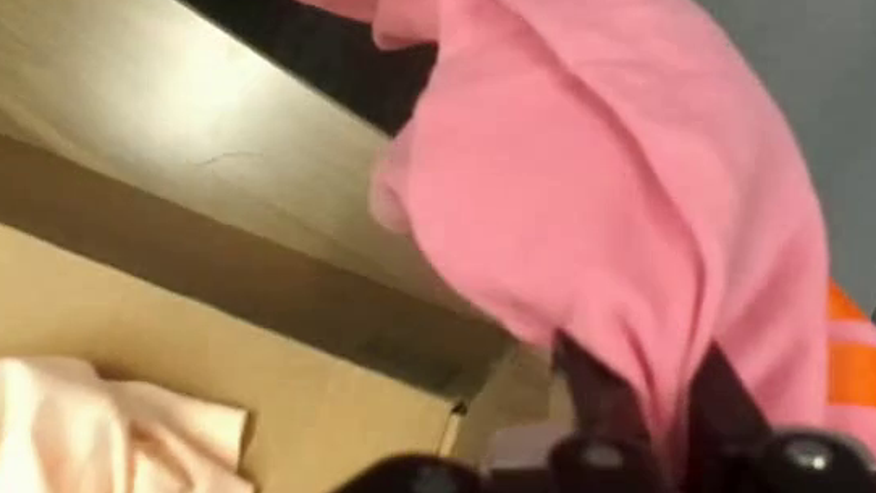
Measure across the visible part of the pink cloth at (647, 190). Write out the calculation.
Physical span ≈ 5.3 cm
Opposite edges: (510, 332), (758, 78)
Span in pixels = √((758 − 510)² + (332 − 78)²) = 355 px
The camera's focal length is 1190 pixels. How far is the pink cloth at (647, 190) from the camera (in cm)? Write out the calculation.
Distance from the camera = focal length × physical span ÷ span in pixels = 1190 × 5.3 ÷ 355 = 17.8 cm
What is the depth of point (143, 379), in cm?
43.3
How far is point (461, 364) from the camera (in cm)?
50.0
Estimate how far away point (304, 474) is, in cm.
42.3
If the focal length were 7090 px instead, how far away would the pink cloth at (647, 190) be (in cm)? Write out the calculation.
Distance from the camera = focal length × physical span ÷ span in pixels = 7090 × 5.3 ÷ 355 = 105.9 cm
